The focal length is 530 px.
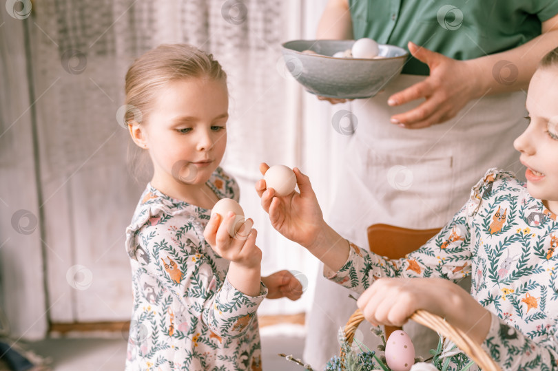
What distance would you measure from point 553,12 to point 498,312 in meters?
0.67

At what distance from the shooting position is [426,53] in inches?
43.1

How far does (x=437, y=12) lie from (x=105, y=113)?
1.37 m

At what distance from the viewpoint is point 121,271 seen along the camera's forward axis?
2.29 meters

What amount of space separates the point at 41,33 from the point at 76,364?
1257 mm

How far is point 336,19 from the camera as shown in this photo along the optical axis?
144cm

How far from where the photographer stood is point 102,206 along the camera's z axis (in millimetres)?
2188

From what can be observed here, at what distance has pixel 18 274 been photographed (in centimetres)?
213

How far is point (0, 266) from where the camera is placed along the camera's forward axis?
2.10 meters

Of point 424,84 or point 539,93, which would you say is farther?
point 424,84

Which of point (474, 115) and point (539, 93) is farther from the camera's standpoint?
point (474, 115)

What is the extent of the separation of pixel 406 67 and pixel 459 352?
76cm

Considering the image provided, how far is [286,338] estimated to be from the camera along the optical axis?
2.28 metres

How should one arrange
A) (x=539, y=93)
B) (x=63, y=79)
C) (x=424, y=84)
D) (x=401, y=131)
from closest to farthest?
(x=539, y=93) < (x=424, y=84) < (x=401, y=131) < (x=63, y=79)

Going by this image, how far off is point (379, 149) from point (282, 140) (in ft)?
2.97

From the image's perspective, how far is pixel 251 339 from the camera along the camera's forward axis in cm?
111

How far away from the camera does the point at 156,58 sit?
39.8 inches

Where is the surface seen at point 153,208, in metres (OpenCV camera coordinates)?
(-0.22, 0.04, 0.95)

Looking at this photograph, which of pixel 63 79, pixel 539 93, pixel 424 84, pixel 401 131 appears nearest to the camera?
pixel 539 93

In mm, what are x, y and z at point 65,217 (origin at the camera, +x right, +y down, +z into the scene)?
(-882, 134, 2184)

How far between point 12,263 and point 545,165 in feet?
6.54

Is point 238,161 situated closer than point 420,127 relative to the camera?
No

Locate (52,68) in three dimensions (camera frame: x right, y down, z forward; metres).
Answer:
(-0.86, -0.44, 2.01)
